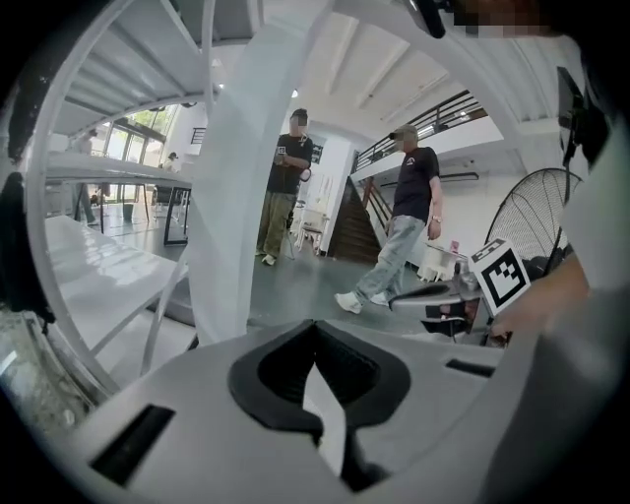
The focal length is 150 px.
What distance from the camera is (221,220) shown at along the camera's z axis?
0.45m

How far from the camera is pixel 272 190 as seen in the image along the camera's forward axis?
1562mm

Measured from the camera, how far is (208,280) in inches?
19.55

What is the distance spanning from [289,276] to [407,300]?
147.4cm

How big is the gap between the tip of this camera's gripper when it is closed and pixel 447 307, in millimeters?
166

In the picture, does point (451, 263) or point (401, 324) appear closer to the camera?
point (401, 324)

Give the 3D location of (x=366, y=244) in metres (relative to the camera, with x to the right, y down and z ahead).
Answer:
(1.216, -0.109, 3.324)

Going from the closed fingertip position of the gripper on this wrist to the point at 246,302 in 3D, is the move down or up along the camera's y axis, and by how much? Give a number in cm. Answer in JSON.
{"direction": "down", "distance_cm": 23.0}

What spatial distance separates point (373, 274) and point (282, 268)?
105.0cm

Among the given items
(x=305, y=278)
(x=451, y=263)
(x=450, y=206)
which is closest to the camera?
(x=305, y=278)

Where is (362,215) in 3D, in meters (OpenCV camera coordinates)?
(1.418, -1.003, 4.157)

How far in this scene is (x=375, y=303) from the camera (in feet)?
4.71

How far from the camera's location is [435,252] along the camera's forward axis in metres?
2.72

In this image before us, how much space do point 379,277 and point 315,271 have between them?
0.93 metres

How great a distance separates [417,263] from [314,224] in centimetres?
315.0

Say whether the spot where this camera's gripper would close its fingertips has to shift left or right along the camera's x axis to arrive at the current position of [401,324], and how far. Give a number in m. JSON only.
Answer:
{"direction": "right", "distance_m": 0.773}

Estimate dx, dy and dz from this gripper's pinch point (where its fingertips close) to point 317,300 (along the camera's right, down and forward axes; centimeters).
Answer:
(2.0, 39.8, 114.6)

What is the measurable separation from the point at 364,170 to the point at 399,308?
5.86 m

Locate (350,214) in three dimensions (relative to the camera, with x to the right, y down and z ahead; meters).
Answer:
(1.020, -0.981, 3.991)

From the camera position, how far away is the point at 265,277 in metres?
1.42

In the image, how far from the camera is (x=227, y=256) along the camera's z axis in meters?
0.48

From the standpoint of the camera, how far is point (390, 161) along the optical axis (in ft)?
11.37

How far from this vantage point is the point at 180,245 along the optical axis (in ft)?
5.10

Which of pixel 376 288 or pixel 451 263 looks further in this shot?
pixel 451 263

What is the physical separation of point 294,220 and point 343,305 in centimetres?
345.9

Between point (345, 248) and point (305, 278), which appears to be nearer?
point (305, 278)

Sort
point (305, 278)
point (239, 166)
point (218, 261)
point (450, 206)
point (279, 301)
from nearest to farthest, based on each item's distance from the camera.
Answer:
point (239, 166), point (218, 261), point (279, 301), point (305, 278), point (450, 206)
